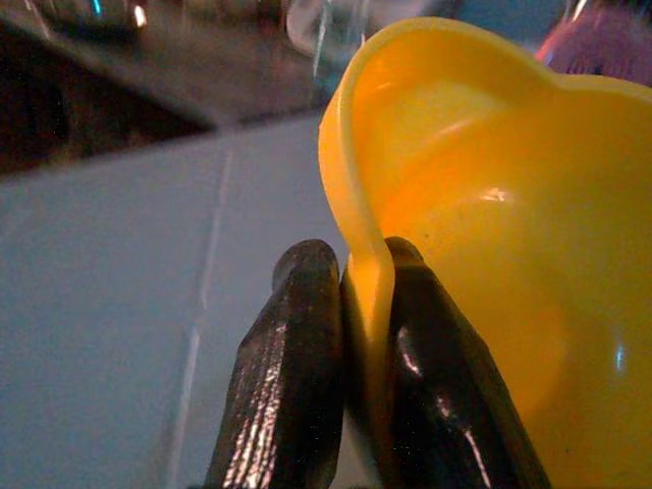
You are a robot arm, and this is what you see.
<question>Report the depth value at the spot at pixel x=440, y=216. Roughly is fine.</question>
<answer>Around 0.13 meters.</answer>
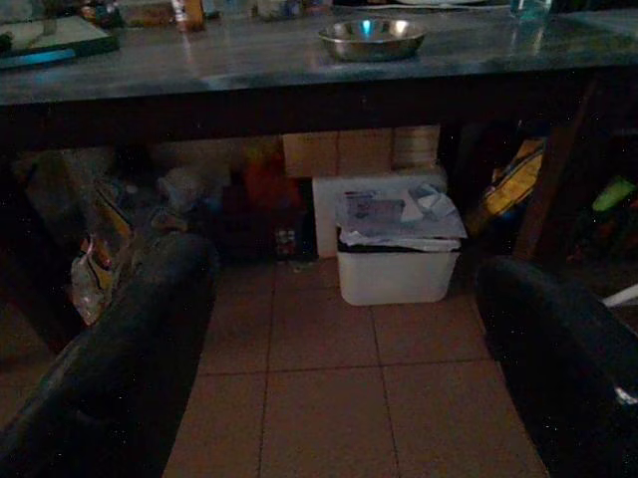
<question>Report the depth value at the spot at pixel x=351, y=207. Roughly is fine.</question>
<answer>Around 1.04 meters.</answer>
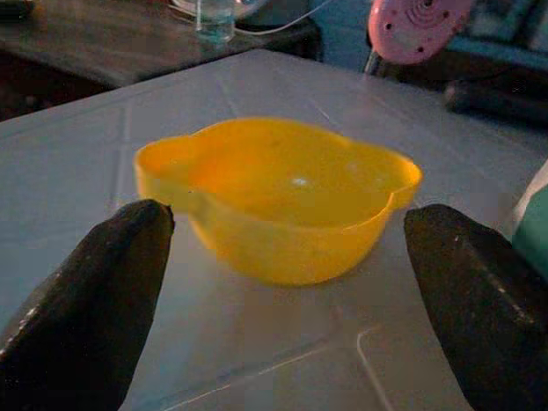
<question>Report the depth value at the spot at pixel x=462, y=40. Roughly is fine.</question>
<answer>Around 0.50 meters.</answer>
